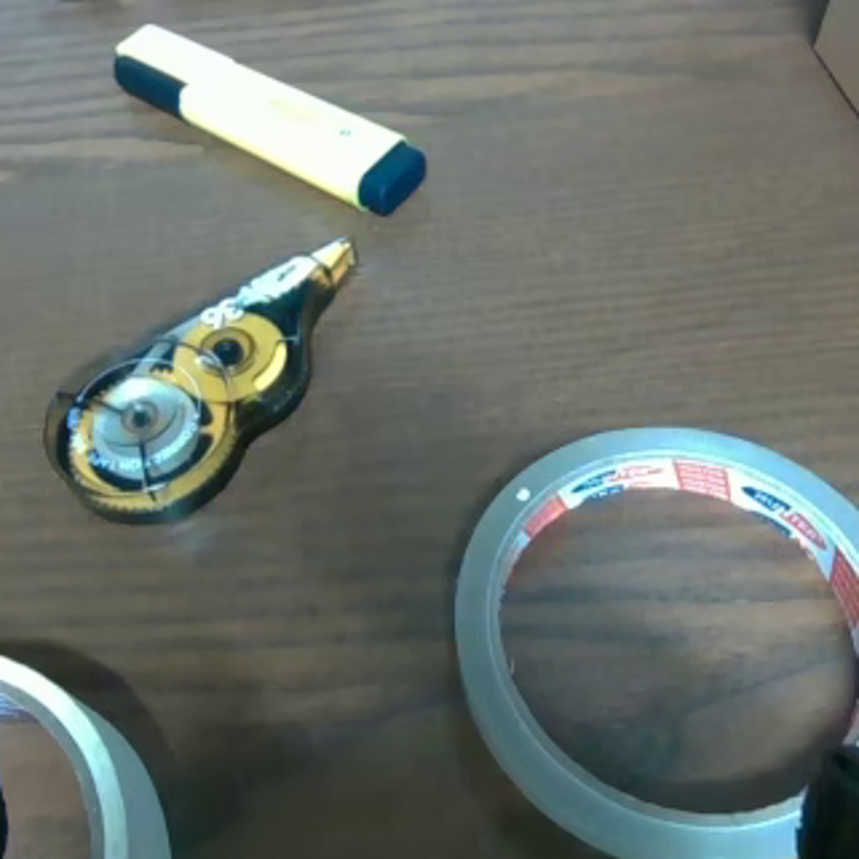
fingertip plane to the yellow-black correction tape dispenser at (159, 413) = 5 in
the yellow highlighter at (319, 143) height off gripper centerline, wrist view = 2 in up
range to the tape roll at (683, 458) = 8 in
the tape roll at (683, 458) lateral displacement = 3 in right
L/R of the yellow highlighter at (319, 143) w.r.t. gripper = left
the yellow-black correction tape dispenser at (159, 413) L/R = left
